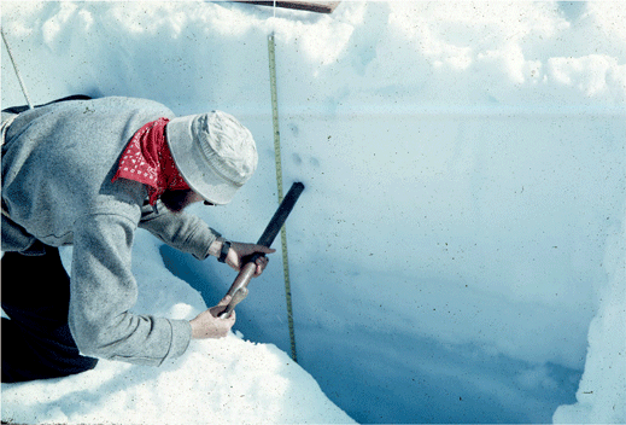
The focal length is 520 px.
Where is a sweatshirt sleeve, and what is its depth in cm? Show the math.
Position in the image: (115, 298)
Edge pixels: (81, 220), (144, 364)
Size in the image = √((144 - 81)² + (364 - 220)²) = 157 px
Real size ≈ 44.5 cm
Depth = focal length · real size / size in the image = 520 · 44.5 / 157 = 147.4 cm
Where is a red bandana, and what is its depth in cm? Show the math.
Position in the image: (151, 161)
Edge pixels: (141, 127), (161, 194)
Size in the image = √((161 - 141)² + (194 - 127)²) = 70 px
Real size ≈ 20.5 cm
Depth = focal length · real size / size in the image = 520 · 20.5 / 70 = 152.3 cm
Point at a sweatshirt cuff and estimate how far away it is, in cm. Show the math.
Position in the image: (179, 338)
Edge pixels: (175, 357), (183, 320)
Size in the image = √((183 - 175)² + (357 - 320)²) = 38 px
Real size ≈ 12.8 cm
Depth = focal length · real size / size in the image = 520 · 12.8 / 38 = 175.2 cm
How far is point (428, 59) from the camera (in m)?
2.105
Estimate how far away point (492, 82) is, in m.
2.070
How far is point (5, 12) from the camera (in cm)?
255.7
